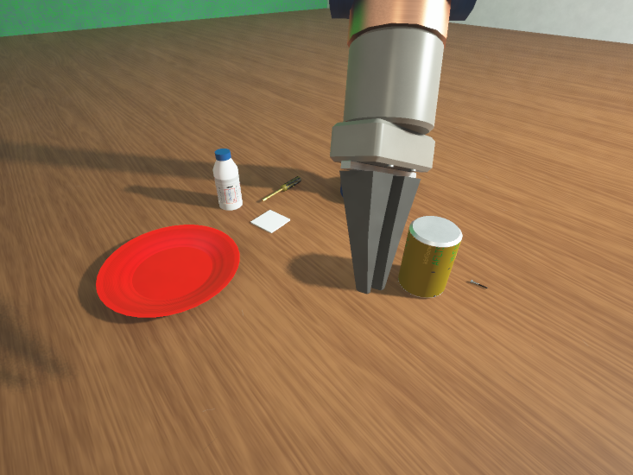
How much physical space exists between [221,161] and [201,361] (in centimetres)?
38.9

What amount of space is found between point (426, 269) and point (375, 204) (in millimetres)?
288

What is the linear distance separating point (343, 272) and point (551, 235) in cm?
42.1

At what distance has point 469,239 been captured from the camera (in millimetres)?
675

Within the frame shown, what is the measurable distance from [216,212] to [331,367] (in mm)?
426

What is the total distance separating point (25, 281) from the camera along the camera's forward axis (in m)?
0.570

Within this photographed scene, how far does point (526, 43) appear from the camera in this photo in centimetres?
231.7

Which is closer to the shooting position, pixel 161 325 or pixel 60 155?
pixel 161 325

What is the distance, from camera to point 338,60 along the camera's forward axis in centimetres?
190.1

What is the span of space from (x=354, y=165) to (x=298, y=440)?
30.8cm

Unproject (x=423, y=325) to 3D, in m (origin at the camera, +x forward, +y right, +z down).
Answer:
(0.512, 0.155, 0.127)

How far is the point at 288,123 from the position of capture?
1154 millimetres

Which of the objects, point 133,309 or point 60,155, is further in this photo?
point 60,155

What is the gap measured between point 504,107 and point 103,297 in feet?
4.538

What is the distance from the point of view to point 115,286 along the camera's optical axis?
0.547 metres

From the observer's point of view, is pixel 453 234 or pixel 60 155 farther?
pixel 60 155

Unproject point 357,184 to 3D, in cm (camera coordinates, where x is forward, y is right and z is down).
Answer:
(25.9, 3.0, -3.9)

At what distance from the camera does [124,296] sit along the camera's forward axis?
0.532 meters

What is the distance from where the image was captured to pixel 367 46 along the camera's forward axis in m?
0.248

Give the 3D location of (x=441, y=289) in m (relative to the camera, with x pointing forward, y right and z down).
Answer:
(0.548, 0.193, 0.081)

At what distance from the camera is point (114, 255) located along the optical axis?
1.955 ft
